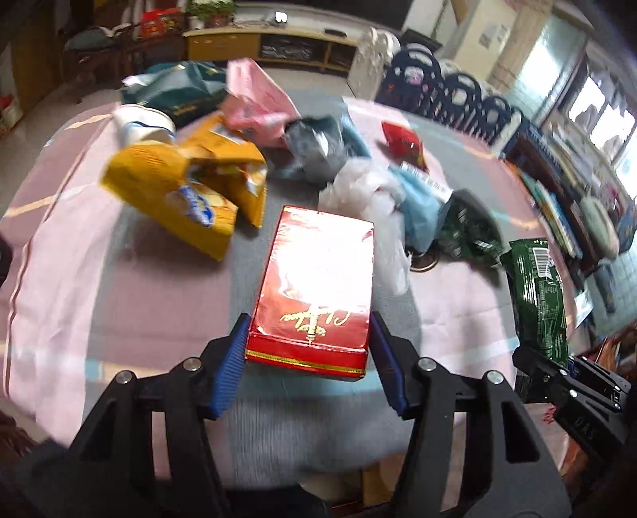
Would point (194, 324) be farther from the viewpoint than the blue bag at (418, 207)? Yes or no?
No
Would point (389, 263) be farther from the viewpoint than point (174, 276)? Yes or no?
No
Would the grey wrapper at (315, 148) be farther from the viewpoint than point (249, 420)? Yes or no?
Yes
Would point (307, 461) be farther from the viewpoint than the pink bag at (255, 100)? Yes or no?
No
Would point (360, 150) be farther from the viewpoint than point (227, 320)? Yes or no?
Yes
